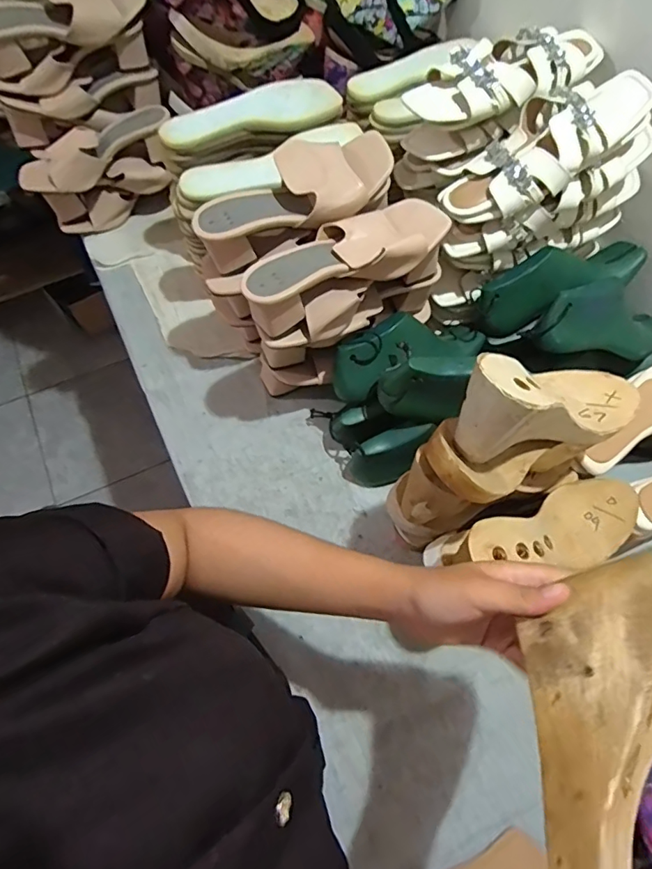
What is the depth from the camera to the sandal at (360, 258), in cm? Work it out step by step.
Edges: (248, 306), (445, 213)
Actual span across the view ≈ 23.5 cm
Span in the image = √((445 - 248)² + (306 - 213)²) = 218 px
Focal length ≈ 490 px
Depth = focal length · actual span / span in the image = 490 · 23.5 / 218 = 52.8 cm
